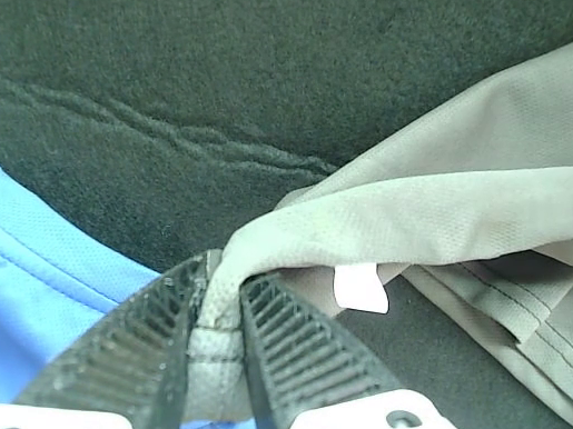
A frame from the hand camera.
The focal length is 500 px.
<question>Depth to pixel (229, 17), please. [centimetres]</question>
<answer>about 21.8 centimetres</answer>
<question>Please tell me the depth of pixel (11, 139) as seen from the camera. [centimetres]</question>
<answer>about 22.7 centimetres</answer>
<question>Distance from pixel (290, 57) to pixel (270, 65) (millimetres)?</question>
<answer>about 9 millimetres</answer>
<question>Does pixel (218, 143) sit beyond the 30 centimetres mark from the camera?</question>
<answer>no</answer>
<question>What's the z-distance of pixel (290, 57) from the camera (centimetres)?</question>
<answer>about 21.7 centimetres</answer>
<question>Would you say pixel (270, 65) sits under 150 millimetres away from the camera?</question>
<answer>no</answer>
